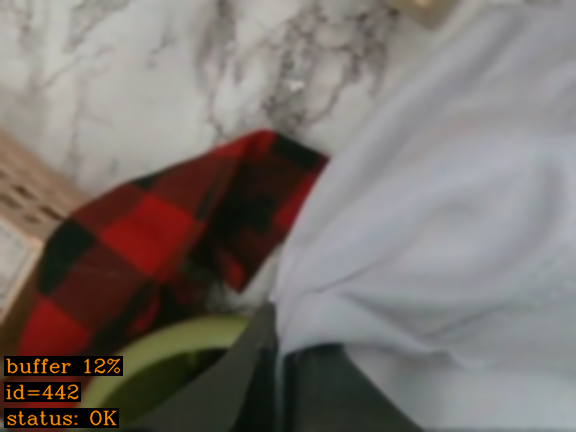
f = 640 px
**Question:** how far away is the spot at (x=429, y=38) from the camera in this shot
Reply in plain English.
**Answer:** Maybe 353mm.

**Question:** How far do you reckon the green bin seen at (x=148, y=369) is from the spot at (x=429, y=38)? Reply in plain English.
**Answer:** Around 236mm, point to point.

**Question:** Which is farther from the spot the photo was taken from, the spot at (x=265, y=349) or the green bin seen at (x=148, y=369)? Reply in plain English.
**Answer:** The farther one is the green bin seen at (x=148, y=369).

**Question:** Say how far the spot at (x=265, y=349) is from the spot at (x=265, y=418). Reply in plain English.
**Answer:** Close to 29mm.

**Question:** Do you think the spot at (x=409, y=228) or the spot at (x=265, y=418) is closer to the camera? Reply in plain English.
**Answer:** Going with the spot at (x=265, y=418).

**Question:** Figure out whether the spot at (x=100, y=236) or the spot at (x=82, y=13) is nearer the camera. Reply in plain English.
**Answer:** The spot at (x=100, y=236) is the nearer one.

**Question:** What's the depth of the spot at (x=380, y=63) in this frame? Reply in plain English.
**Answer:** I'd estimate 361mm.

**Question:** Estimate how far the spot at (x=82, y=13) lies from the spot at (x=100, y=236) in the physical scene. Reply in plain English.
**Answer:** roughly 160mm

